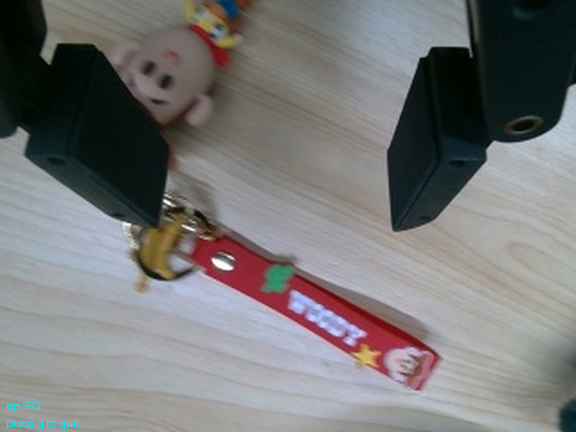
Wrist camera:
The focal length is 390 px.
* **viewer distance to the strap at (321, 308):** 15cm
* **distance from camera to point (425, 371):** 15cm
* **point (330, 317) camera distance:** 15cm
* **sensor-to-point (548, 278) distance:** 16cm
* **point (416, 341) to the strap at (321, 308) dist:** 4cm
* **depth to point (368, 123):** 15cm
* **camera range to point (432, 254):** 16cm
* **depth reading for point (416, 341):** 16cm
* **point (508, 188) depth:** 15cm
